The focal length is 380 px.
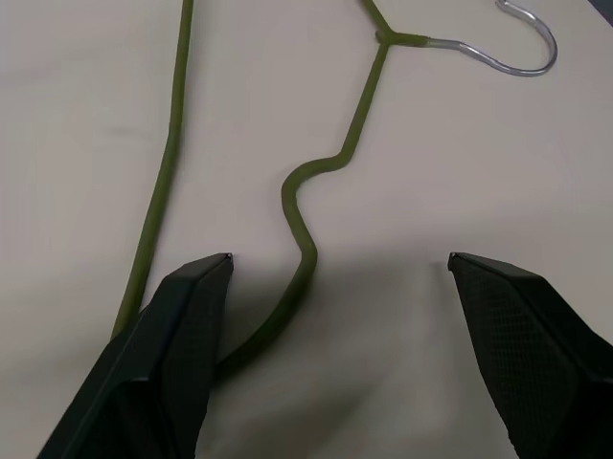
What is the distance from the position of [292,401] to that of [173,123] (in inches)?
3.40

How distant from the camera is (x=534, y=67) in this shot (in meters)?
0.152

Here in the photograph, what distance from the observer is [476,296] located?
0.088m

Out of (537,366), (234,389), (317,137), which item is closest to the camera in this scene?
(537,366)

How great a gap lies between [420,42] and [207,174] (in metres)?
0.101

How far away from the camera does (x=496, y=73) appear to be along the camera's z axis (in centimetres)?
14.8

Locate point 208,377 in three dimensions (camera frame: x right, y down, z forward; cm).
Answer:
(-1.9, 3.0, 7.7)

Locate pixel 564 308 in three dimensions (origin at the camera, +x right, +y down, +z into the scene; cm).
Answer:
(4.7, 1.4, 6.6)

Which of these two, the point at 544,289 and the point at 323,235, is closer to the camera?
the point at 544,289

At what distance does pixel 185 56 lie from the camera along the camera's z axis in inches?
4.94

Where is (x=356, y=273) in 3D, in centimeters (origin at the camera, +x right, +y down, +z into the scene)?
(1.6, 1.2, 10.7)

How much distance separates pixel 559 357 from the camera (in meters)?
0.060

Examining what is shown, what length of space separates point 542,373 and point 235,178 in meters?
0.088

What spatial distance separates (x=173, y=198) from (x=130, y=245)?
0.058 ft

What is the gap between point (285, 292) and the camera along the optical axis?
0.101 m

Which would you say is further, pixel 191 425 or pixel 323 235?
pixel 323 235

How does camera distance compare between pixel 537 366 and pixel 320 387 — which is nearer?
pixel 537 366

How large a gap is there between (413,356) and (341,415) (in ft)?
0.081

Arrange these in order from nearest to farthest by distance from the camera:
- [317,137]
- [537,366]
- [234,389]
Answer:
[537,366]
[234,389]
[317,137]

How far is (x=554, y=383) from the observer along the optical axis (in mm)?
61

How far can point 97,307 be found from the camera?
0.306ft

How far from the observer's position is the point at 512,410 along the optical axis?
7.2 centimetres

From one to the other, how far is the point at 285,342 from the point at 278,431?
0.80 inches
